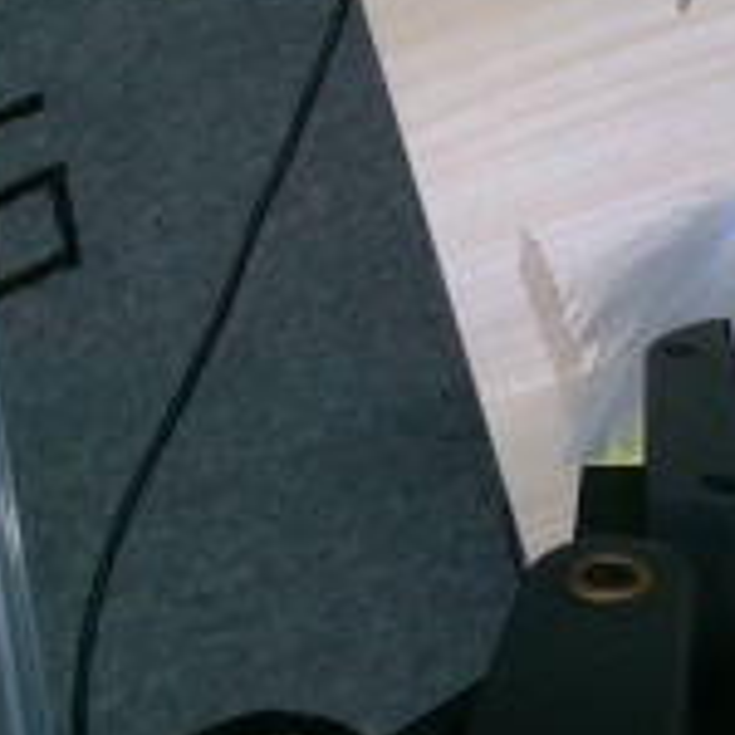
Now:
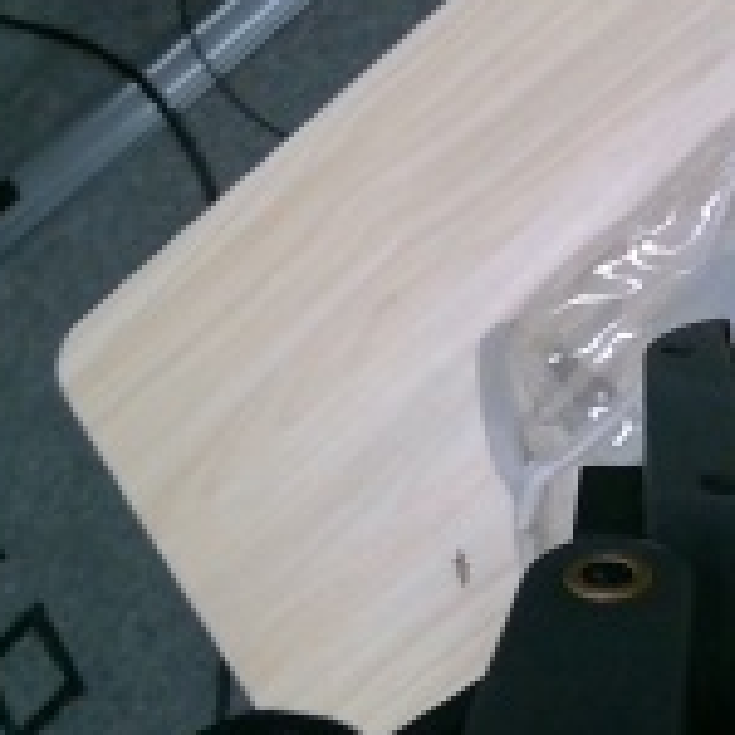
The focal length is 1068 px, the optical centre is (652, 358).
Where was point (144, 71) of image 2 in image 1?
out of view
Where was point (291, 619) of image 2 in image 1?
out of view
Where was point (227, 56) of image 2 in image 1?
out of view
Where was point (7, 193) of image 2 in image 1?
out of view
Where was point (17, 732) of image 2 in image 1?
out of view
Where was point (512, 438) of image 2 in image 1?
out of view
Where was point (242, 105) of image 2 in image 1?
out of view
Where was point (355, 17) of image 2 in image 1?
out of view
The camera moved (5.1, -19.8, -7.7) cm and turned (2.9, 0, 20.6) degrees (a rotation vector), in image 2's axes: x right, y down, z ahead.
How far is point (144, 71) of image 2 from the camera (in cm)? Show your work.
Match in image 1: out of view, so can't triangulate
Depth by eye ≈ 133.4 cm
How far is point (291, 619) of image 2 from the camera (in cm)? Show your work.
Match in image 1: out of view, so can't triangulate
Depth by eye ≈ 47.2 cm
